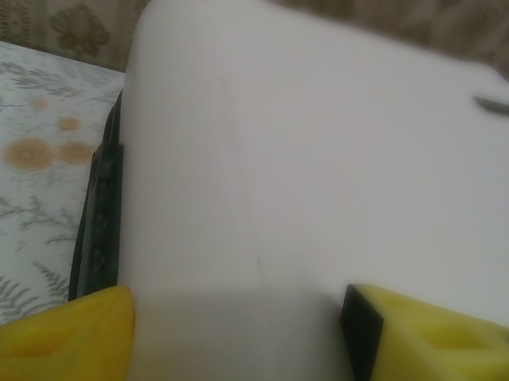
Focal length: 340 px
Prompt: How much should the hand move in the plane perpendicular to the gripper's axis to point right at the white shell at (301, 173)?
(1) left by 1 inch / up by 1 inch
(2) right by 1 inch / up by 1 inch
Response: 2

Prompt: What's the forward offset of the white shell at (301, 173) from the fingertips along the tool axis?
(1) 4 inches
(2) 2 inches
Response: 2

